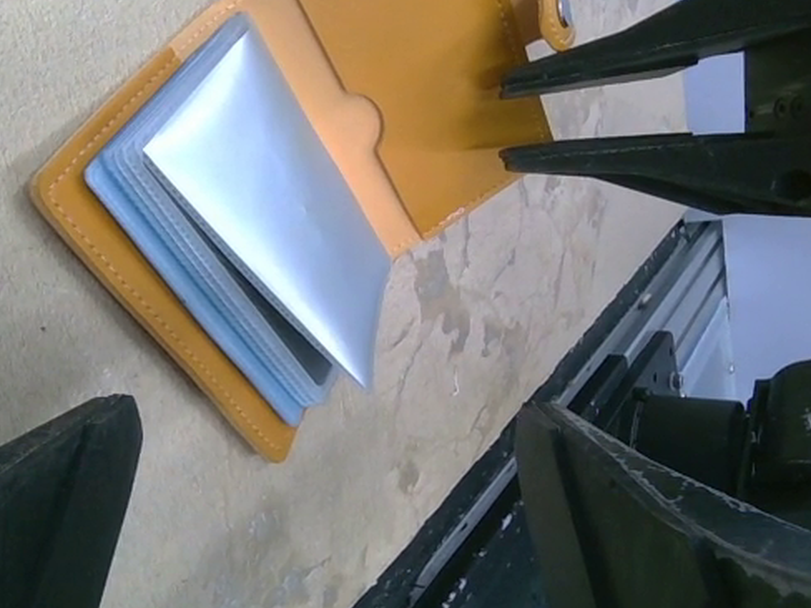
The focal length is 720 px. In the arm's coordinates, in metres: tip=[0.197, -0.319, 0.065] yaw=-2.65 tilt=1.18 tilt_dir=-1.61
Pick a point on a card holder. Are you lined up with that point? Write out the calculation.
Card holder: at (389, 15)
Where the gripper would land if it went straight down: (159, 402)
Error right in the image ≈ 0.048 m
Error up in the image ≈ 0.111 m
Image right, in the arm's axes = (cos(yaw), sin(yaw)) = (cos(-2.65), sin(-2.65)) = (-0.882, -0.472)
Image up, in the arm's axes = (-sin(yaw), cos(yaw)) = (0.472, -0.882)
Move = error right · image right + error up · image up = 0.048 · (-0.882, -0.472) + 0.111 · (0.472, -0.882) = (0.010, -0.121) m
Goal = tip + move = (0.197, -0.319) + (0.010, -0.121) = (0.207, -0.440) m
Distance to move = √(0.010² + (-0.121)²) = 0.121 m
Lined up (within 0.02 m)? 0.121 ≥ 0.02, so no
